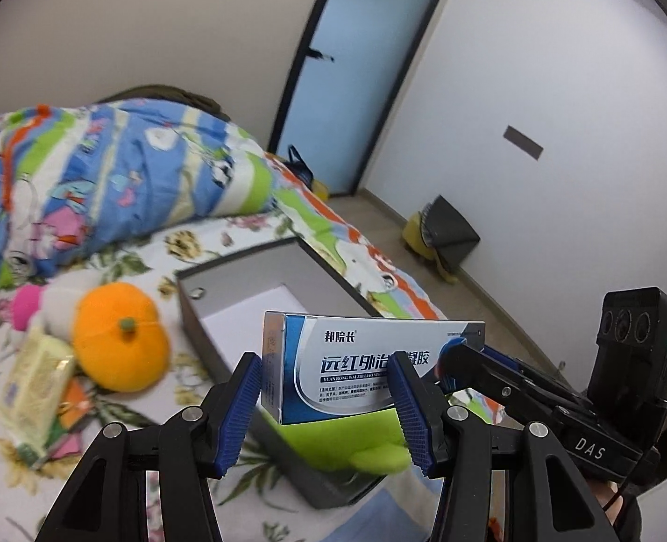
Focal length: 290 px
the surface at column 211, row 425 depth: 7 centimeters
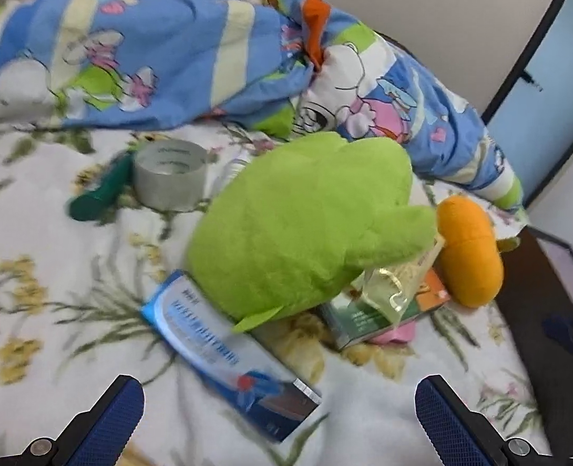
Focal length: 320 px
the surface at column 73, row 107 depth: 38 centimeters
